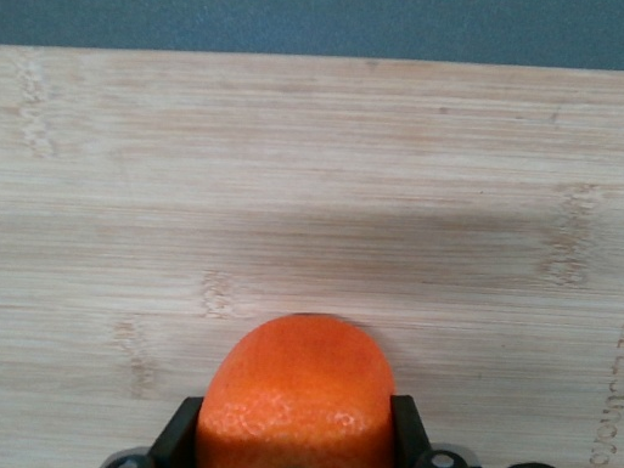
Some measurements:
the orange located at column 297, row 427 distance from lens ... 12.6 centimetres.
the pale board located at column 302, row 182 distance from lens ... 16.1 centimetres.
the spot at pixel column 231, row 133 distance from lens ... 15.9 centimetres.
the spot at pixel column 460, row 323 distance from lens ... 16.8 centimetres.
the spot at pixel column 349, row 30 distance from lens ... 15.8 centimetres.
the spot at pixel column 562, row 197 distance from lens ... 15.5 centimetres.
